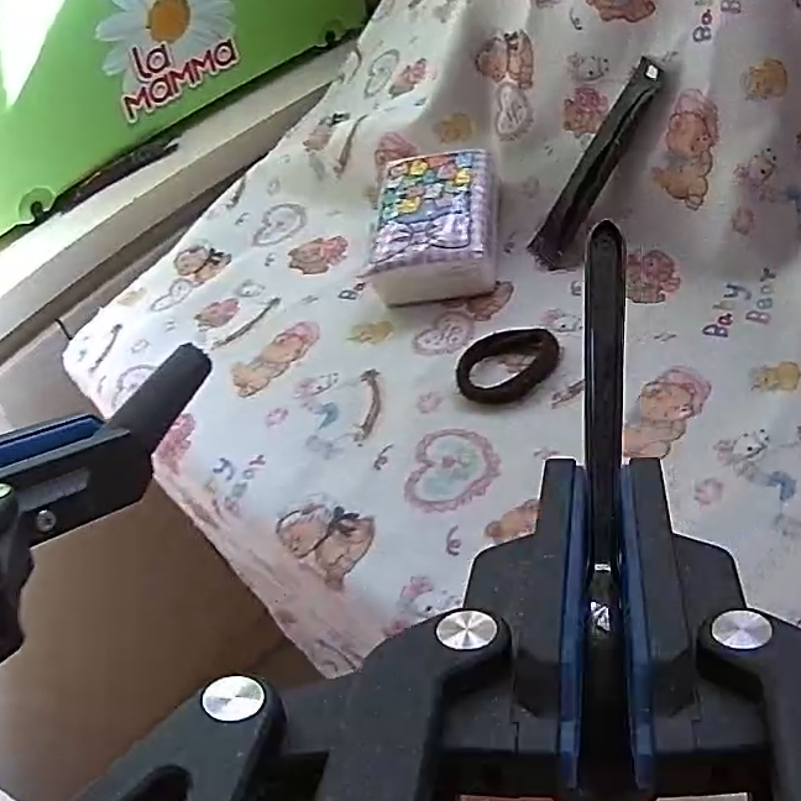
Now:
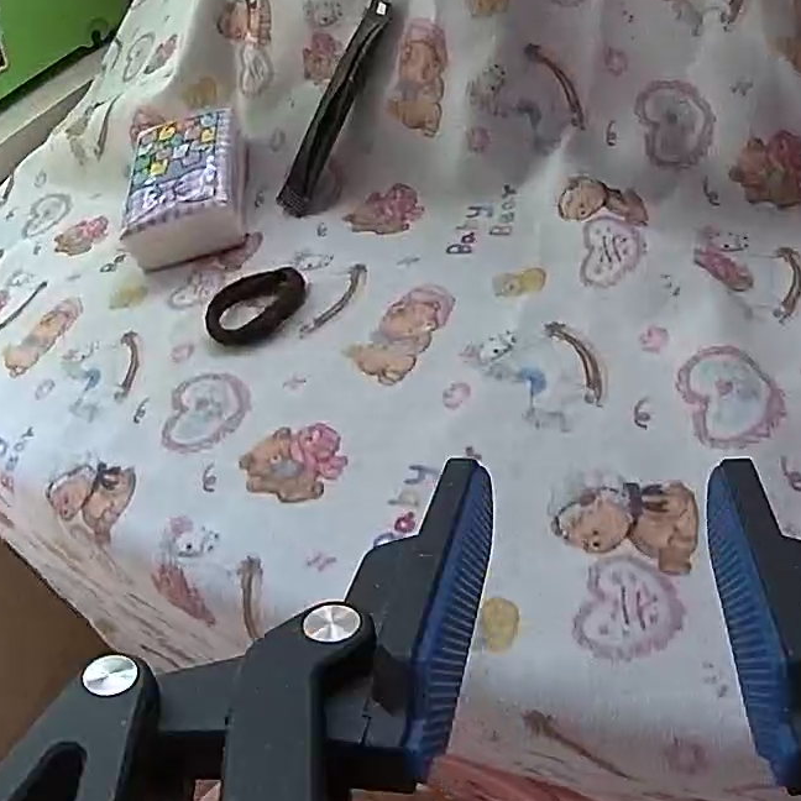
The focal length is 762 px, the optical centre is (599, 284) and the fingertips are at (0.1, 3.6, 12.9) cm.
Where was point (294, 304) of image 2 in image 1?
[547, 369]
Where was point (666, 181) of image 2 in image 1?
out of view
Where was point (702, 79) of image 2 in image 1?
out of view
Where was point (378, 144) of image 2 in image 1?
[639, 207]
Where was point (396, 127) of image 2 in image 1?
[659, 194]
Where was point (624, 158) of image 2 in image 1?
out of view
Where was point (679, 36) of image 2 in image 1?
out of view
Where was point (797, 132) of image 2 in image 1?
out of view
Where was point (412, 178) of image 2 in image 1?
[670, 246]
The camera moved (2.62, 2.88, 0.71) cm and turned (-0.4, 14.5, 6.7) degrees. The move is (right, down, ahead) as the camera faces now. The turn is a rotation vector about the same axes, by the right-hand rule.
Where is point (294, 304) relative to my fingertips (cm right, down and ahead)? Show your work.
In image 1: (547, 369)
Lens distortion: noticeable, but triangulation still works here
Corrected for the turn = (547, 369) rotated by (0.4, -14.5, -6.7) degrees = (357, 385)
Parallax in y = 385 - 304 = 81 px
Pixels from centre = 385 - 284 = 101 px
Depth = (focal length * move down - pixels from centre * move ahead) / parallax = (762 * 2.88 - 101 * 0.71) / 81 = (2194.56 - 71.71) / 81 = 2122.85 / 81 = 26.2 cm
Right of the camera ≈ -11.2 cm
Down from the camera ≈ 0.7 cm
Offset = (right, down, depth) - fingertips = (-11.2, 0.7, 26.2) - (0.1, 3.6, 12.9) = (-11.3, -2.9, 13.3) cm
If I closed now, would that point be between the fingertips? no
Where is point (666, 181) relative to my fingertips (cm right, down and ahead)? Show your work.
In image 1: out of view, so can't triangulate
Depth ≈ 29.6 cm
Right of the camera = (x - centre x) * depth / focal length = (666 - 599) * 29.6 / 762 = 2.6 cm
Down from the camera = (y - centre y) * depth / focal length = (181 - 284) * 29.6 / 762 = -4.0 cm
Offset = (right, down, depth) - fingertips = (2.6, -4.0, 29.6) - (0.1, 3.6, 12.9) = (2.5, -7.6, 16.7) cm
If I closed now, would that point be between the fingertips? no
